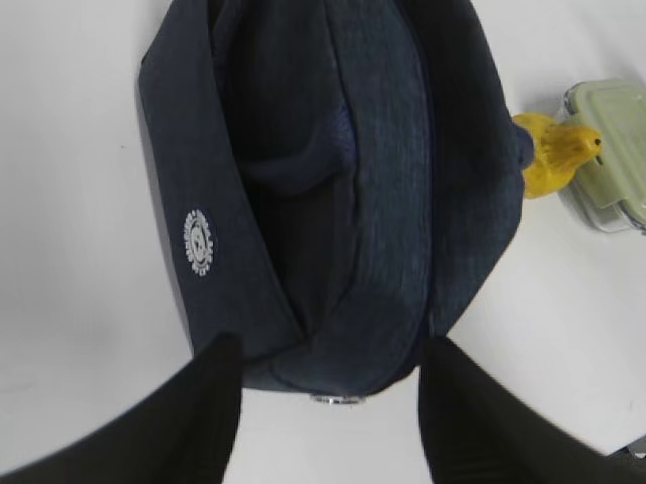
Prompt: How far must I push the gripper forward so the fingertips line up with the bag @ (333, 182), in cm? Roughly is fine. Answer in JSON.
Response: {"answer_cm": 8}

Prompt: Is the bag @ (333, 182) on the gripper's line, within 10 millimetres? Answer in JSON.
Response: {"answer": false}

